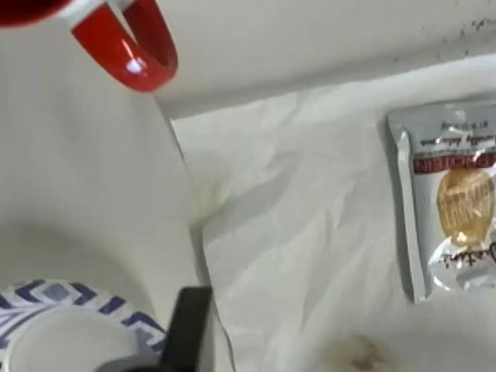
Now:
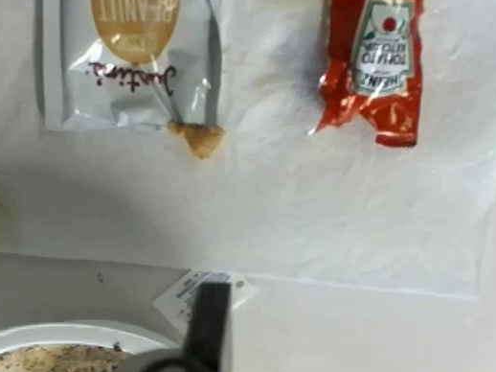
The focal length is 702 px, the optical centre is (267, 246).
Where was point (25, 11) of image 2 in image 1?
[390, 233]
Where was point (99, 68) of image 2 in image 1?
[446, 257]
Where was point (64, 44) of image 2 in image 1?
[422, 248]
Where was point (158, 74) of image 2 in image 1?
[485, 250]
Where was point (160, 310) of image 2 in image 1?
out of view
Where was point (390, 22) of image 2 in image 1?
out of view
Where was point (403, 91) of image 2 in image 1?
out of view
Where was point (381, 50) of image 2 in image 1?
out of view
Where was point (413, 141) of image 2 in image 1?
out of view
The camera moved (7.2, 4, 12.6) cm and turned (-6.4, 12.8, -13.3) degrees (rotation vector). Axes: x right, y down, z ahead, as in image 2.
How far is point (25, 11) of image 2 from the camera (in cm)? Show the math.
Same point in image 1: (390, 233)
Lens distortion: small
With the camera's turn undone = (390, 233) rotated by (6.4, -12.8, 13.3) degrees = (242, 166)
Shift in x = 242 - 25 = 217 px
Pixels from centre = 242 - 267 = -25 px
Depth = (focal length × move right - pixels from centre × move ahead) / shift = (702 × 7.2 - (-25) × 12.6) / 217 = (5054.4 - (-315)) / 217 = 5369.4 / 217 = 24.7 cm
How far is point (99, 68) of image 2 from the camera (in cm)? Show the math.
Same point in image 1: (446, 257)
Lens distortion: small
With the camera's turn undone = (446, 257) rotated by (6.4, -12.8, 13.3) degrees = (289, 202)
Shift in x = 289 - 99 = 190 px
Pixels from centre = 289 - 267 = 22 px
Depth = (focal length × move right - pixels from centre × move ahead) / shift = (702 × 7.2 - 22 × 12.6) / 190 = (5054.4 - 277.2) / 190 = 4777.2 / 190 = 25.1 cm
